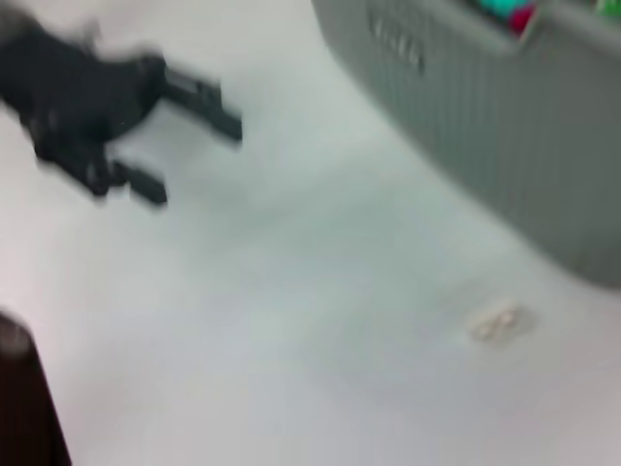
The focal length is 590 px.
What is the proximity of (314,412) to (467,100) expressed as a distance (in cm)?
19.9

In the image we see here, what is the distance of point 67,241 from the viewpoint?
0.464 m

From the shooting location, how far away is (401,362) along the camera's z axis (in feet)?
1.175

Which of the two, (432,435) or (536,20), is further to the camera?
(432,435)

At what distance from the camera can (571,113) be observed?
252mm

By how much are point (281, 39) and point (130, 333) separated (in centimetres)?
29.7

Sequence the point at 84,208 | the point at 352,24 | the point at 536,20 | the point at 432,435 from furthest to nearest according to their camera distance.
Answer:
the point at 84,208 > the point at 352,24 > the point at 432,435 > the point at 536,20

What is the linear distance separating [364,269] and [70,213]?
9.83 inches

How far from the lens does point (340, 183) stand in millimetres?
439

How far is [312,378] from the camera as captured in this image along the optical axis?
364 mm

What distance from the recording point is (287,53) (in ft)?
1.736

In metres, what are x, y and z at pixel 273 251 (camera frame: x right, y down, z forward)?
(-0.031, 0.012, 0.418)

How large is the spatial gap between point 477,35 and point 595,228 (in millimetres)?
117

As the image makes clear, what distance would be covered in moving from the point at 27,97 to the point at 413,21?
22.2 cm

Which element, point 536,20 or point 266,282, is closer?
point 536,20

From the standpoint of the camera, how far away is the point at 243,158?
1.550ft

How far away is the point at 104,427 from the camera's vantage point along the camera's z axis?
14.80 inches

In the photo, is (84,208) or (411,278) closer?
(411,278)

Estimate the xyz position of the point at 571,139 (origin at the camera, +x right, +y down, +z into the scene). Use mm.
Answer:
(114, -43, 264)

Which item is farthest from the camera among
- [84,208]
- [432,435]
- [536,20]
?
[84,208]

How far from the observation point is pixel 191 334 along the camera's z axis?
1.304 feet

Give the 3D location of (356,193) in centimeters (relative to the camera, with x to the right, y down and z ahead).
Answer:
(3.0, -3.0, 43.1)

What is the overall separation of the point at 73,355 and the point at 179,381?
0.278 feet
